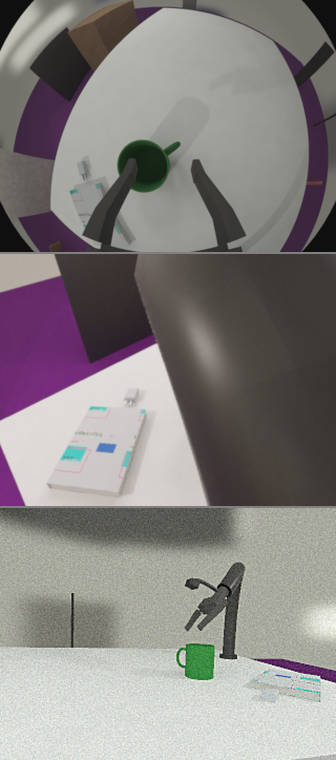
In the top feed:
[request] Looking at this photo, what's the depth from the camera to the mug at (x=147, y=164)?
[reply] Approximately 0.270 m.
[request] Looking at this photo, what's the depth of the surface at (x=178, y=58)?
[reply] Approximately 0.386 m.
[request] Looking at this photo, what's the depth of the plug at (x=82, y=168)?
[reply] Approximately 0.252 m.
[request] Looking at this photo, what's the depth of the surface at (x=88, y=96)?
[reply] Approximately 0.349 m.
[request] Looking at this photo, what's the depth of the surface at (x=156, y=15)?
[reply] Approximately 0.582 m.
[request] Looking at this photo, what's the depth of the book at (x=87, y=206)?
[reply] Approximately 0.214 m.
